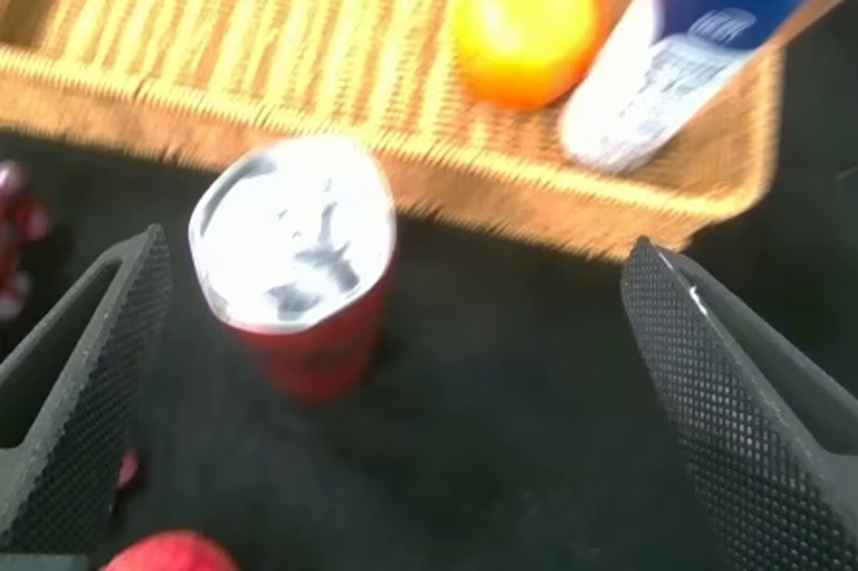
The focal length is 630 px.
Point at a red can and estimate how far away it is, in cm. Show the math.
Pixel: (291, 231)
Endpoints: (209, 302), (395, 240)
Span in pixels = sqrt((395 - 209)^2 + (302 - 240)^2) = 196 px
Actual span ≈ 5.2 cm
Distance from the camera = focal length * actual span / span in pixels = 630 * 5.2 / 196 = 16.7 cm
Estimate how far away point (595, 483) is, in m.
0.283
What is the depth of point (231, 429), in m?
0.292
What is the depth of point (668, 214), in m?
0.262
